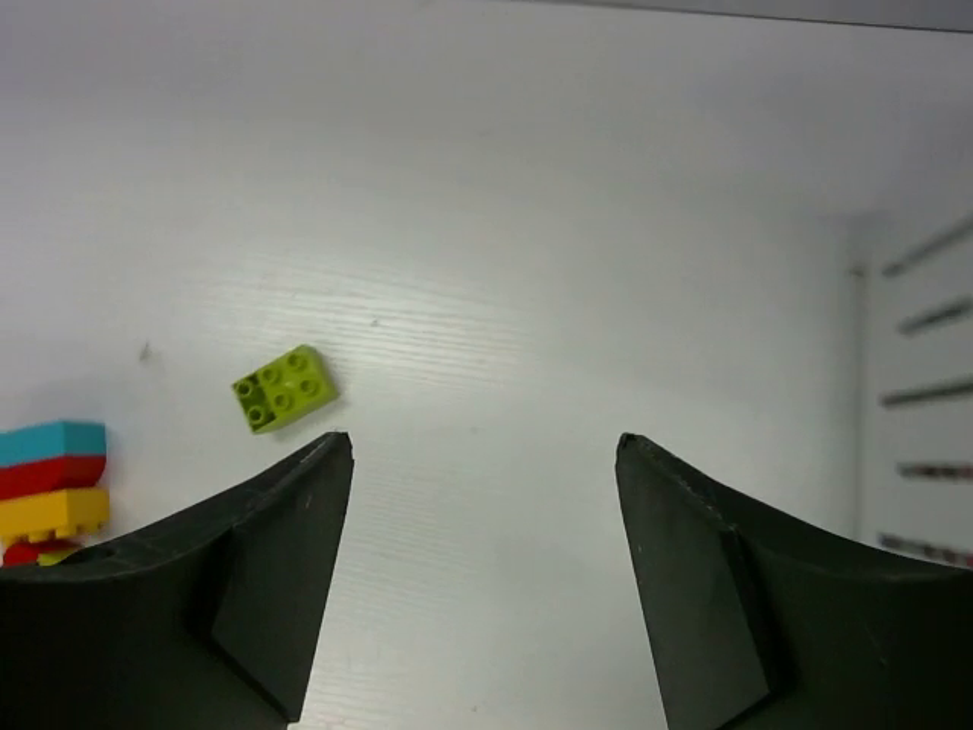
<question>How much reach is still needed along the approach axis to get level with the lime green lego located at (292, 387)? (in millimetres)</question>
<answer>Approximately 123 mm.</answer>
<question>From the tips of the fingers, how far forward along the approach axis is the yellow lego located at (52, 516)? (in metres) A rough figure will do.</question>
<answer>Approximately 0.06 m.</answer>
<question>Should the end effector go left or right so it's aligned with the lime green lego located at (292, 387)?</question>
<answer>Left.</answer>
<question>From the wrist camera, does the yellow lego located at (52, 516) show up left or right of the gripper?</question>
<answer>Left.</answer>
